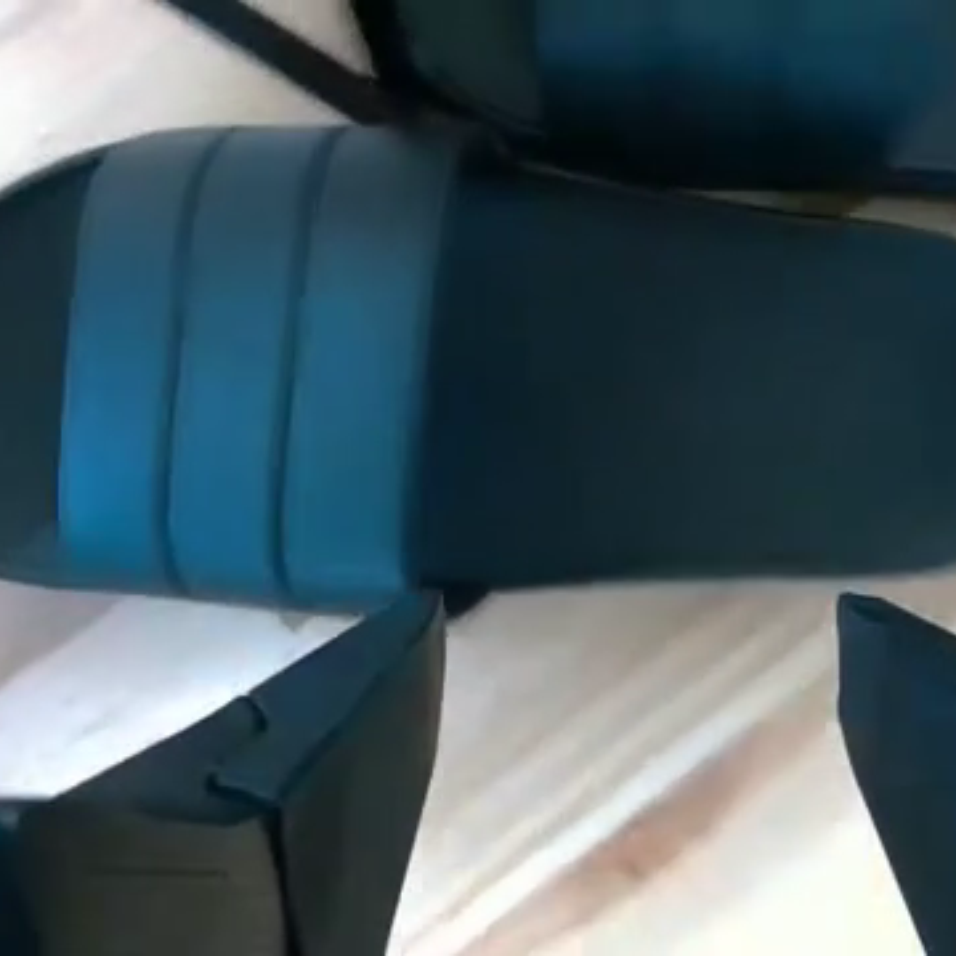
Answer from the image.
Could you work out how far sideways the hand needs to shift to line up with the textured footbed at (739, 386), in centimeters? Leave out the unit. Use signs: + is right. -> 2
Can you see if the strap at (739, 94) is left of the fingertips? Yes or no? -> no
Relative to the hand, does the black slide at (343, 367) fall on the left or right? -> left
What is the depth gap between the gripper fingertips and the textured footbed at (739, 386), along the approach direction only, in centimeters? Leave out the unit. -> 8
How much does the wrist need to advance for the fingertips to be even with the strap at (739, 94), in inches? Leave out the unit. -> 4
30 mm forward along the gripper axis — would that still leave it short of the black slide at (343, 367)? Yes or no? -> yes
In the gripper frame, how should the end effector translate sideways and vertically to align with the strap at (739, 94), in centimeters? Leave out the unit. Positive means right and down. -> 2, -7
